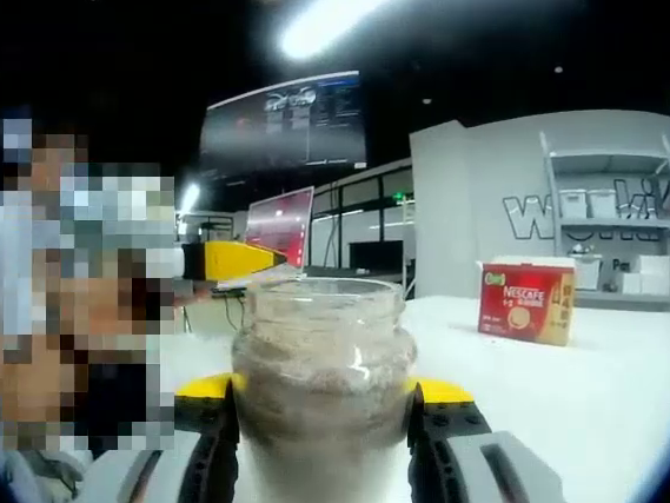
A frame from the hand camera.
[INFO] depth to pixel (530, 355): 33.9 cm
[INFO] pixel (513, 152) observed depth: 209.9 cm
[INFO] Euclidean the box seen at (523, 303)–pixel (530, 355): 13.0 cm
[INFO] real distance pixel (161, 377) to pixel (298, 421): 35.0 cm
